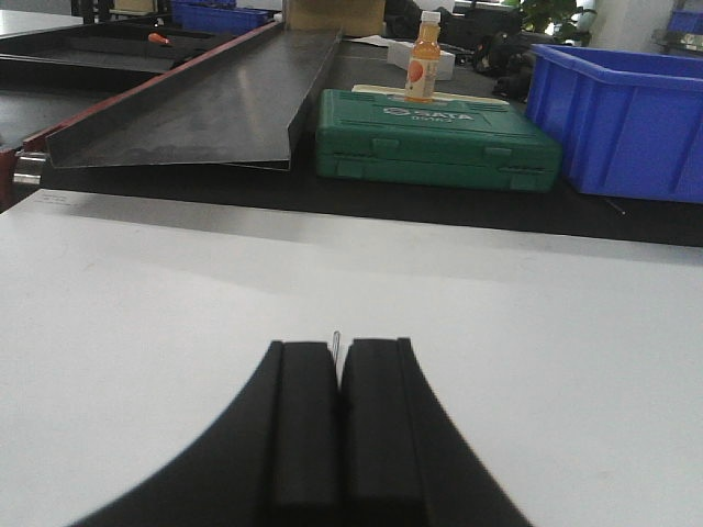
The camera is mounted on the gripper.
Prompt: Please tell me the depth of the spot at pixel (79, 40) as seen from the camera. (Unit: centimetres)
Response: The spot at pixel (79, 40) sits about 237.9 cm away.

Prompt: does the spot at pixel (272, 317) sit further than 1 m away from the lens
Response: no

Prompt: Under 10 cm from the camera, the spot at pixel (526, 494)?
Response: no

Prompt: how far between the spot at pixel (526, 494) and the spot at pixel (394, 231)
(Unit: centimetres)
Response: It's about 40.3 cm.

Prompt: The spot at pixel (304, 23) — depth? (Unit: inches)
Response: 101.0 in from the camera.

